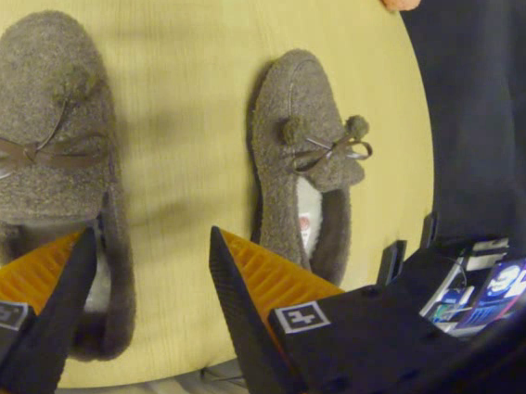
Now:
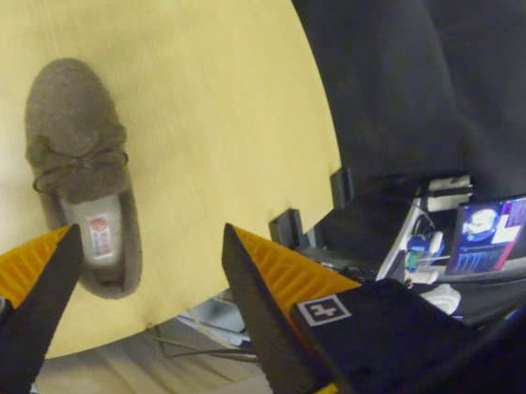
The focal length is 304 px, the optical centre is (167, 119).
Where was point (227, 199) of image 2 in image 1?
[367, 222]
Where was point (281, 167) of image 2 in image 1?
[400, 201]
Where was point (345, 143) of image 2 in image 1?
hidden
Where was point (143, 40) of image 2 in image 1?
[329, 58]
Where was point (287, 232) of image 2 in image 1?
[392, 263]
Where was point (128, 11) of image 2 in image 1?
[318, 29]
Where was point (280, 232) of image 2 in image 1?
[389, 262]
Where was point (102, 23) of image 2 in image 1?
[301, 33]
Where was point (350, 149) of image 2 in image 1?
hidden
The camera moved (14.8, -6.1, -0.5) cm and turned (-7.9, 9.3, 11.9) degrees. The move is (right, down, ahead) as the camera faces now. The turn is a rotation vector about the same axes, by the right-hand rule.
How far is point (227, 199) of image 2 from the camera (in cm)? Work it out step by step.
Match in image 1: (367, 222)
Lens distortion: too large to triangulate
Depth by eye: about 36.7 cm
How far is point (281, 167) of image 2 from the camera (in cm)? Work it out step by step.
Match in image 1: (400, 201)
Lens distortion: too large to triangulate
Depth by eye: about 42.4 cm
